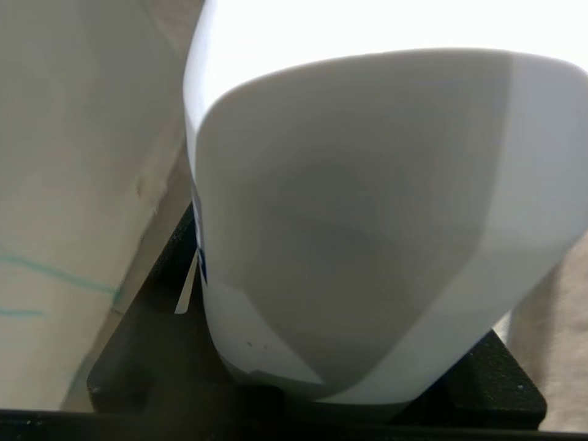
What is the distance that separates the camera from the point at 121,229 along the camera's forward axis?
0.328 m

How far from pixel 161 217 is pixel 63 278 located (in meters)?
0.095

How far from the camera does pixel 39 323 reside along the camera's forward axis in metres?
0.290

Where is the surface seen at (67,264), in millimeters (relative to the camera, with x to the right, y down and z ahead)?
(-185, 36, 301)

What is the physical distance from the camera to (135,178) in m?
0.338

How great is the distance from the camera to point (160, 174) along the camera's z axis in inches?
13.80

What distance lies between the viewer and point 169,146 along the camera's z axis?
0.360 metres

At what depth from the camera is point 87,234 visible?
1.025 ft

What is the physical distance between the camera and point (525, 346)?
0.309m

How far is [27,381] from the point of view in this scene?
0.284 metres

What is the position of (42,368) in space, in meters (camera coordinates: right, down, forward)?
(-0.199, 0.117, 0.290)

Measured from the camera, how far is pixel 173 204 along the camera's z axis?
1.161ft

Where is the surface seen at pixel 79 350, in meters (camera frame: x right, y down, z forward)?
(-0.177, 0.107, 0.305)
